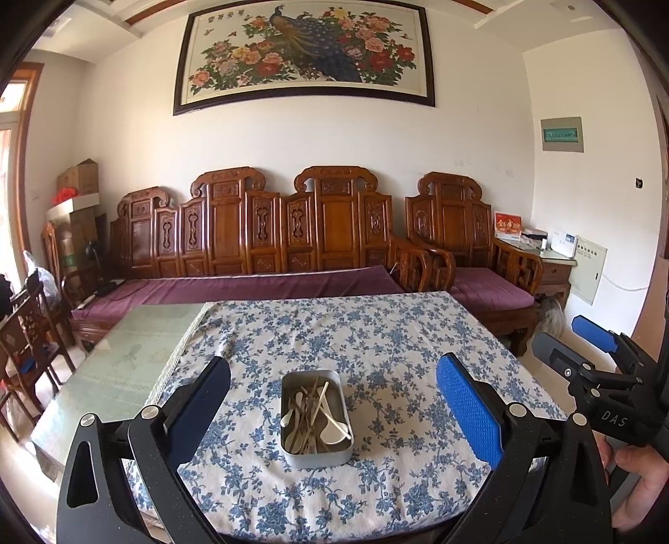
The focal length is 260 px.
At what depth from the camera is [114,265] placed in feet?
4.79

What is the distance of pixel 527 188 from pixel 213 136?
8.138ft

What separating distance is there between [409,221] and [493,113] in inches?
48.03

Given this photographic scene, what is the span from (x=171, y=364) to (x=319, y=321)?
0.48 metres

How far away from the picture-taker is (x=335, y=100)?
4.431ft

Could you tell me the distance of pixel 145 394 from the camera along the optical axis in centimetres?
47.1

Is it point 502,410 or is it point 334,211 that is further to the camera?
point 334,211

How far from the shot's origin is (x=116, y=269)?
1.47 metres

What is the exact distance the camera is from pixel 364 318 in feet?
2.77

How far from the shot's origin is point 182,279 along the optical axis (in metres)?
1.47

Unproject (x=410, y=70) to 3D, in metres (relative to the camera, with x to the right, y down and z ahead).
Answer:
(0.530, -1.477, 1.259)

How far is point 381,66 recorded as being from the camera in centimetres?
124.7

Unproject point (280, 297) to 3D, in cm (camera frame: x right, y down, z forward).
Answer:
(-26.4, 6.4, 125.8)

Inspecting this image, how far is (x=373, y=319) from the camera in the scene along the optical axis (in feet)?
2.74

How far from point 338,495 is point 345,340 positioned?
0.46 meters

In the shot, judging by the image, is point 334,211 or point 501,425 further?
point 334,211

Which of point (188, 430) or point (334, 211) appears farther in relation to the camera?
point (334, 211)
